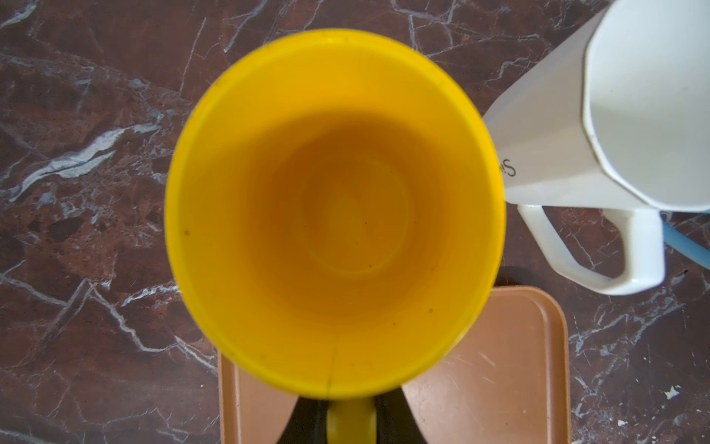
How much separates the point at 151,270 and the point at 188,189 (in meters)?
0.18

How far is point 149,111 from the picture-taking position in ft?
0.64

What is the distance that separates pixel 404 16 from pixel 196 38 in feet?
0.54

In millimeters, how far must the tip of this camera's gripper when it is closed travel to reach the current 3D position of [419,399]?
147

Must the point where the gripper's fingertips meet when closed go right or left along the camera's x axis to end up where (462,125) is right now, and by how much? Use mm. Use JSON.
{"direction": "right", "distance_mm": 26}

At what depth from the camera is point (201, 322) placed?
0.06 meters

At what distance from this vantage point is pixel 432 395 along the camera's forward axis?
20.2 centimetres

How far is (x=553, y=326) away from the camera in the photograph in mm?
201

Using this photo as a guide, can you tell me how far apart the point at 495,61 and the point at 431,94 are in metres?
0.20

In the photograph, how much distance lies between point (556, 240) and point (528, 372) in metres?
0.12

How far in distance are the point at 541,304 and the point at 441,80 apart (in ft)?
0.71

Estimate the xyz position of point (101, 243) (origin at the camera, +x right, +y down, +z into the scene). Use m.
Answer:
(-0.198, 0.016, 0.195)

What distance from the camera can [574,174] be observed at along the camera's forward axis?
0.342 ft

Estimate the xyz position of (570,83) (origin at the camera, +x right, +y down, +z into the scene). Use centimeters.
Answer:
(8.4, -5.0, 9.6)

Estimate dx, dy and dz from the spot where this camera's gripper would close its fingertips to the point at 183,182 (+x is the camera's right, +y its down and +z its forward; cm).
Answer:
(-4.1, -6.0, -3.3)

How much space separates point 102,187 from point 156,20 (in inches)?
5.06

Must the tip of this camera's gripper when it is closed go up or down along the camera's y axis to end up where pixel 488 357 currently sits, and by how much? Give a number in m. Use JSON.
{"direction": "down", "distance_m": 0.054}

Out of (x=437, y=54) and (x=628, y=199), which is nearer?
(x=628, y=199)

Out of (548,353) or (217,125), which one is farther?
(548,353)

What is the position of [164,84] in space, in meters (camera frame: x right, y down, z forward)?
(-0.149, -0.100, 0.195)

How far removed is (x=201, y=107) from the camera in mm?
60

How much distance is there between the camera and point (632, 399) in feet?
0.70

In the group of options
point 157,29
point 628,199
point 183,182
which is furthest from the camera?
point 157,29

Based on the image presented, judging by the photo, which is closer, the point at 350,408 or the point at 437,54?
the point at 350,408

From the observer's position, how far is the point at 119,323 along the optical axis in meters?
0.20

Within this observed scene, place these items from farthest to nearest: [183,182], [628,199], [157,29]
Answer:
[157,29]
[628,199]
[183,182]

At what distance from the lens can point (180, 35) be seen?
0.19m
